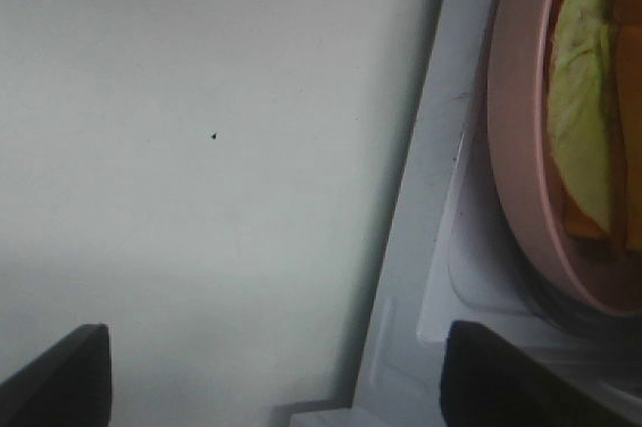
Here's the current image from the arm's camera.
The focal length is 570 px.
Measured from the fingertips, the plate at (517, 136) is 15.4 centimeters away.
